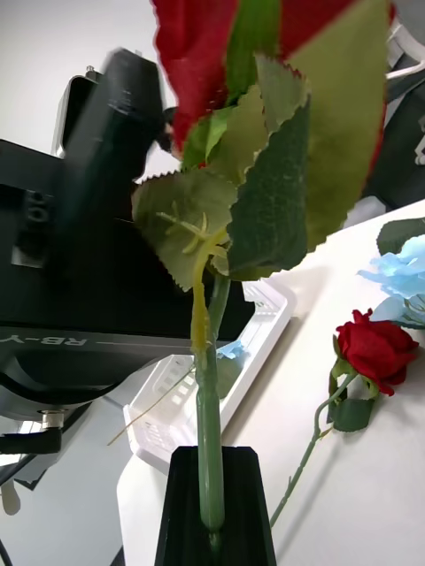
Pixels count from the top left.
> Let me check the distance from the spot at pixel (80,523) to the spot at pixel (24,526). Measure in m. Answer in a sentence.
It's about 0.33 m.
> need distance the spot at pixel (111,3) to the spot at pixel (107,538)
Measure in m. Tell me briefly.
Close to 3.57 m.
> Estimate the distance from the camera to the spot at pixel (24,526). Measure in m. Answer in a sentence.
That's 2.14 m.
> How far is the spot at pixel (111,3) from me, looking through this camera, in m? Tell me briefly.
Estimated at 2.24 m.
